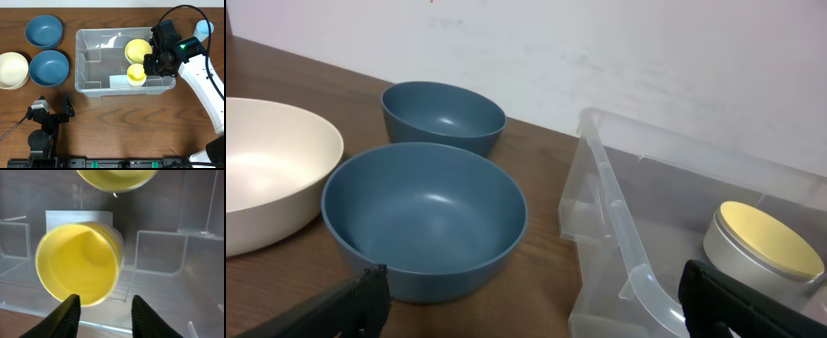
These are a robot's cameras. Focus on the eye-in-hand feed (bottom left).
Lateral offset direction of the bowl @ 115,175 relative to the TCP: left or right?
right
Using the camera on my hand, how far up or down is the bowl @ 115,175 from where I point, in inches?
up: 3.0 in
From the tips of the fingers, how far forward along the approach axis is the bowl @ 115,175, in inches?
7.1 in
